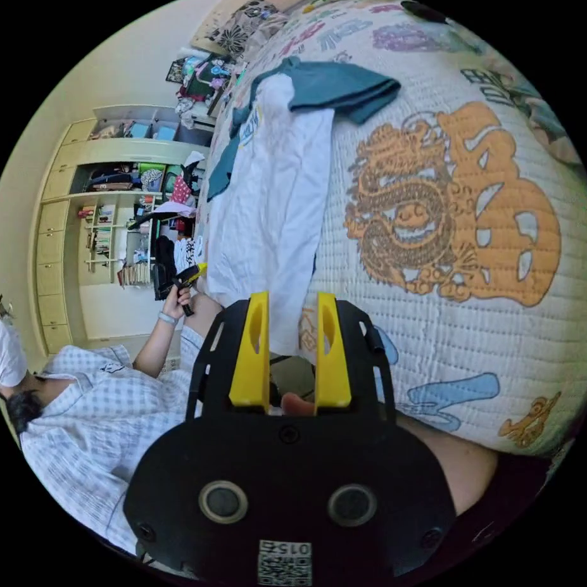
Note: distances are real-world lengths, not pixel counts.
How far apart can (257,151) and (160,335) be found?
543 millimetres

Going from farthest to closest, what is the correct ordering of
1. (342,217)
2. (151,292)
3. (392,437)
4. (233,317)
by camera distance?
(151,292)
(342,217)
(233,317)
(392,437)

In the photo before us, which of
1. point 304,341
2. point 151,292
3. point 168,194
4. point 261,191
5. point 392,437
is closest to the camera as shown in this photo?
point 392,437

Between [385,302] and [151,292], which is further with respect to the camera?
[151,292]

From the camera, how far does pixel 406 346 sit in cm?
11.0

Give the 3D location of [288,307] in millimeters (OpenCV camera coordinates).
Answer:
(-6, 16, 210)

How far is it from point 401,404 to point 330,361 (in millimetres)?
108

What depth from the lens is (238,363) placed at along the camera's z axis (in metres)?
0.071

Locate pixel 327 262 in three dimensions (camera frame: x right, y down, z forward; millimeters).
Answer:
(33, -31, 171)

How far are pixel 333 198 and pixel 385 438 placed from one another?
18.3 cm

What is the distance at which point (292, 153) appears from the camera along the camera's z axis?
7.74 inches

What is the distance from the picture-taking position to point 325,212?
6.58 inches

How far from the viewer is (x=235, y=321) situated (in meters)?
0.092

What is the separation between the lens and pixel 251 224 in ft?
0.934

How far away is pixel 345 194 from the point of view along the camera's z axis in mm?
148

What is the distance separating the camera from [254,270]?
0.276m

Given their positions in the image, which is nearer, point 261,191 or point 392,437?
point 392,437

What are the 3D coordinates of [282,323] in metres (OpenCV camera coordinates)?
(-0.014, 0.037, 0.222)

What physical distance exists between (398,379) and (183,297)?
0.558m

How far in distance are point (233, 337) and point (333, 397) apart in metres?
0.054

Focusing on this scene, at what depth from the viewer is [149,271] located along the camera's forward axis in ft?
5.738

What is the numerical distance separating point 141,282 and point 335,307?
2.478 metres
